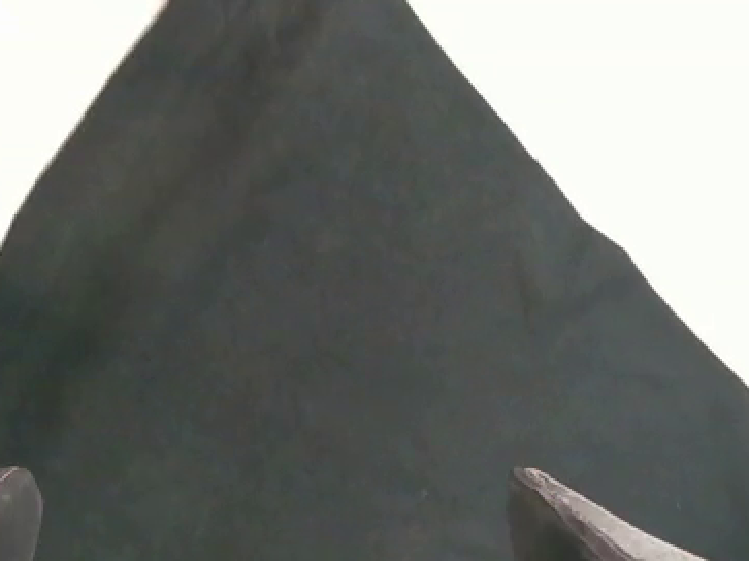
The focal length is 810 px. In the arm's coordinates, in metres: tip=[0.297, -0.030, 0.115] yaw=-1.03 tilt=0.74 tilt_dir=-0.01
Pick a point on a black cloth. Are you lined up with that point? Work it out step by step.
Black cloth: pixel (273, 331)
Spot straight below the gripper: (127, 360)
Gap right in the picture ≈ 0.047 m
Gap up in the picture ≈ 0.004 m
Picture right, in the arm's axes = (cos(yaw), sin(yaw)) = (cos(-1.03), sin(-1.03)) = (0.515, -0.857)
Picture up, in the arm's axes = (-sin(yaw), cos(yaw)) = (0.857, 0.515)
Move = gap right × picture right + gap up × picture up = 0.047 × (0.515, -0.857) + 0.004 × (0.857, 0.515) = (0.028, -0.038) m
Target = tip + move = (0.297, -0.030) + (0.028, -0.038) = (0.325, -0.068) m
Distance to move = √(0.028² + (-0.038)²) = 0.047 m
Lined up (within 0.02 m)? 0.047 ≥ 0.02, so no
